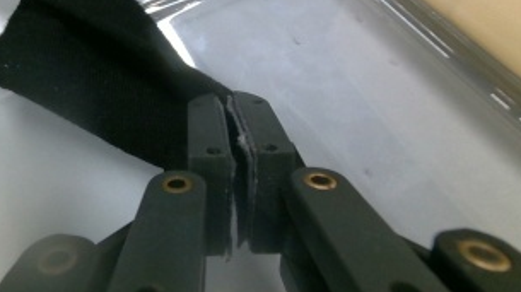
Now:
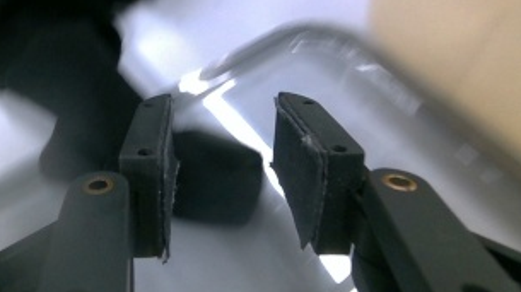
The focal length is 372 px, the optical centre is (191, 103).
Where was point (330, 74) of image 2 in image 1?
out of view
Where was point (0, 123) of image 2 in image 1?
out of view
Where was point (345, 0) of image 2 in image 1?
out of view
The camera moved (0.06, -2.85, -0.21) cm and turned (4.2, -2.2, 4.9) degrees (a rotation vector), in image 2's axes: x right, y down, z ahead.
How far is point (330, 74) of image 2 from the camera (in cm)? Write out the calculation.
Match in image 1: out of view, so can't triangulate
Depth ≈ 15.5 cm
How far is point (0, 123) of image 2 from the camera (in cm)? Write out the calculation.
Match in image 1: out of view, so can't triangulate
Depth ≈ 17.3 cm
